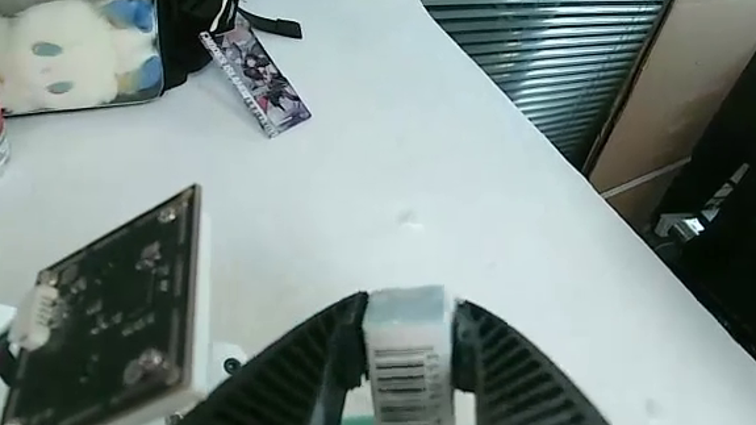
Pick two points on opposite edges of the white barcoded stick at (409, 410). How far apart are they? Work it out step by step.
True span ≈ 1.7 cm
Opposite edges: (374, 412), (453, 408)
Span in the image = sqrt((453 - 374)^2 + (412 - 408)^2) = 79 px
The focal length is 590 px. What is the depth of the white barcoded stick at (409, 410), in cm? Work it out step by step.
Depth = focal length * true span / span in the image = 590 * 1.7 / 79 = 12.7 cm
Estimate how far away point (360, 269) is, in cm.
43.1
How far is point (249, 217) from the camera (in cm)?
43.1
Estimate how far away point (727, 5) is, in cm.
114.3
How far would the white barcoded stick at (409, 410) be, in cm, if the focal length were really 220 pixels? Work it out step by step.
Depth = focal length * true span / span in the image = 220 * 1.7 / 79 = 4.7 cm
